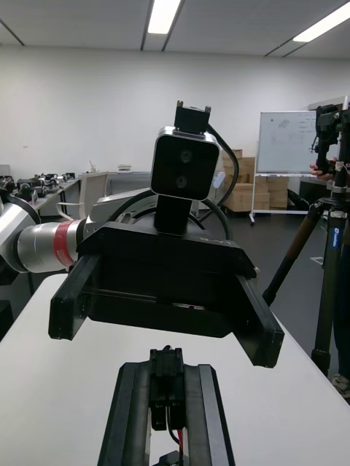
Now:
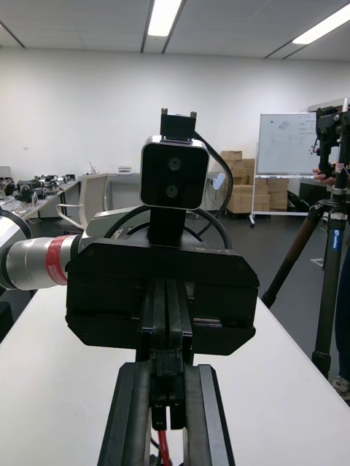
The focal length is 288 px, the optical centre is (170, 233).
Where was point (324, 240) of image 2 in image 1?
[324, 239]
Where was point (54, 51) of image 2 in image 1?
[53, 49]
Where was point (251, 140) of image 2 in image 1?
[252, 138]
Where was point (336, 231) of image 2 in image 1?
[336, 229]
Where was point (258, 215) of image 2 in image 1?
[258, 213]
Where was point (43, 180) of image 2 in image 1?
[43, 178]
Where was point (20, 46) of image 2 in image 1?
[20, 44]
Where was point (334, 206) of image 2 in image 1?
[334, 204]
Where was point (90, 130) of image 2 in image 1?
[90, 129]
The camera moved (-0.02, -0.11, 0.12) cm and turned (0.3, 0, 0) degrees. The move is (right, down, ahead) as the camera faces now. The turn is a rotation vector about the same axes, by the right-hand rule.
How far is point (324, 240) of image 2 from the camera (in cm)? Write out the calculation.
In image 1: (324, 239)
Lens distortion: small
With the camera's turn undone = (324, 239) rotated by (-0.3, 0, 0) degrees = (324, 241)
Shift in y = 241 - 240 = 1 px, too small to triangulate
Estimated depth ≈ 397.9 cm
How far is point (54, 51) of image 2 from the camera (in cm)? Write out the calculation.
In image 1: (53, 49)
Lens distortion: too large to triangulate
Estimated depth ≈ 441.6 cm
